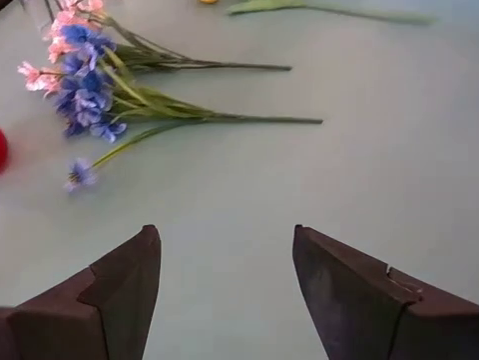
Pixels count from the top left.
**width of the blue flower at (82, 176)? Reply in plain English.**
Maybe 2.7 cm.

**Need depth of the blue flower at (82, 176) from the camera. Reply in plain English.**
It's 30.0 cm away.

